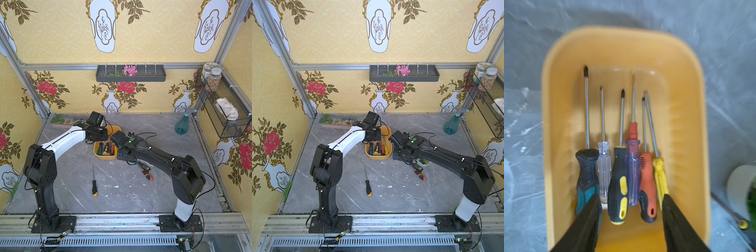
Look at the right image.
With respect to the fingers, the yellow box at x=550, y=174 is located on the left.
In the gripper's forward direction, the gap from the tips to the yellow box at x=550, y=174 measures 2.9 cm.
